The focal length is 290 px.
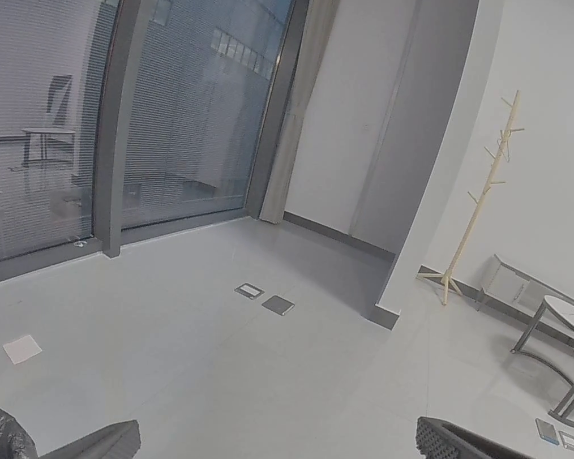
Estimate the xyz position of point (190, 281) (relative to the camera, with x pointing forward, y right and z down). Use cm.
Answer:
(131.3, -45.5, 23.4)

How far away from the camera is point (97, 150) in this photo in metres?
1.200

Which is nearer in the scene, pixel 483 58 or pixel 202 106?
pixel 483 58

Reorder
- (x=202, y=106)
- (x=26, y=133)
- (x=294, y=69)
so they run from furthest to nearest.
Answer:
(x=294, y=69), (x=202, y=106), (x=26, y=133)

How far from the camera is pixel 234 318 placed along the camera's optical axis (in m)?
1.118

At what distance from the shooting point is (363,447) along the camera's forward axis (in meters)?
0.661

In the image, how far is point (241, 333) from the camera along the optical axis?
3.414ft

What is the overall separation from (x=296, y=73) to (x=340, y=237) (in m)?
1.322

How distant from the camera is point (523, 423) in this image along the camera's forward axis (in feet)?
2.656

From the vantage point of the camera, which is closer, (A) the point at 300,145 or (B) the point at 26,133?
(B) the point at 26,133

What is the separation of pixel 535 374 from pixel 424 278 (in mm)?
1062

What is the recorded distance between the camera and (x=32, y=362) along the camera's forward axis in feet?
2.045

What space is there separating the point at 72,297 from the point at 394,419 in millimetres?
1274

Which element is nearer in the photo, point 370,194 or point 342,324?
point 342,324

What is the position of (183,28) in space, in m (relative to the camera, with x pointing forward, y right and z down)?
(1.326, -0.513, -1.051)

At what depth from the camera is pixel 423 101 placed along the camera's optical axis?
1.988 m

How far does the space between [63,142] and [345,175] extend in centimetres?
188.1

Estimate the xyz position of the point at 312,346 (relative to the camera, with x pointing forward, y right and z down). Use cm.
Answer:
(106.3, 10.3, 44.5)

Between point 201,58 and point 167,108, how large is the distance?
0.362m

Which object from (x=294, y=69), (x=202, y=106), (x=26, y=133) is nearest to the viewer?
(x=26, y=133)

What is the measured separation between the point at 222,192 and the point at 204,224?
0.926 feet

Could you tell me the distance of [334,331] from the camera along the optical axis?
3.909 feet

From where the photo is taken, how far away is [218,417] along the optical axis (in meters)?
0.666
